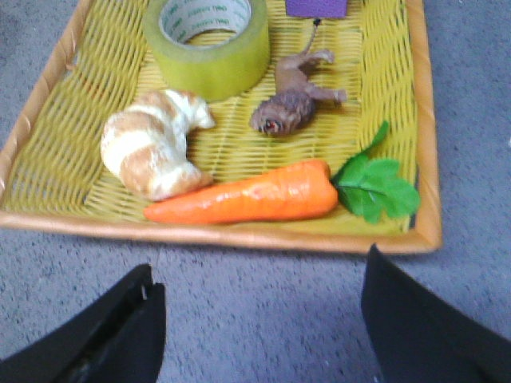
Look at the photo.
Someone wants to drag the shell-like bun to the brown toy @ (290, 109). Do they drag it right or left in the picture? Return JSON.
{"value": "right"}

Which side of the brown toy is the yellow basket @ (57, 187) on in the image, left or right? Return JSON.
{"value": "left"}

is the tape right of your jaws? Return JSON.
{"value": false}

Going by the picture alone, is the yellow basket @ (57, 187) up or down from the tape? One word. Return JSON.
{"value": "down"}

